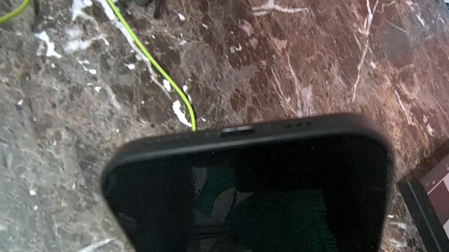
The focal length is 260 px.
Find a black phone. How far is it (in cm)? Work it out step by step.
Pixel: (247, 210)
Opposite edges: (126, 234), (380, 235)
Size in the image = √((380 - 126)² + (235 - 234)²) = 254 px
Real size ≈ 6.8 cm
Distance from the camera = focal length · real size / size in the image = 260 · 6.8 / 254 = 7.0 cm
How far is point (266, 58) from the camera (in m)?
0.248
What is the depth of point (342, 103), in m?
0.278
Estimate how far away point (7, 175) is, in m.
0.151
